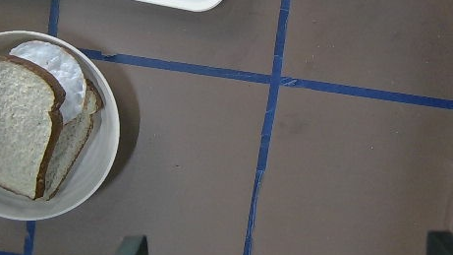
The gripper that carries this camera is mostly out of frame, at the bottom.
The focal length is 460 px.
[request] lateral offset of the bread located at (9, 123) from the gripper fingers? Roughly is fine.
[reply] Estimate: 26 centimeters to the left.
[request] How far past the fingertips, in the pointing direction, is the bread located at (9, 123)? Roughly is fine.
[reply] Close to 30 centimeters.
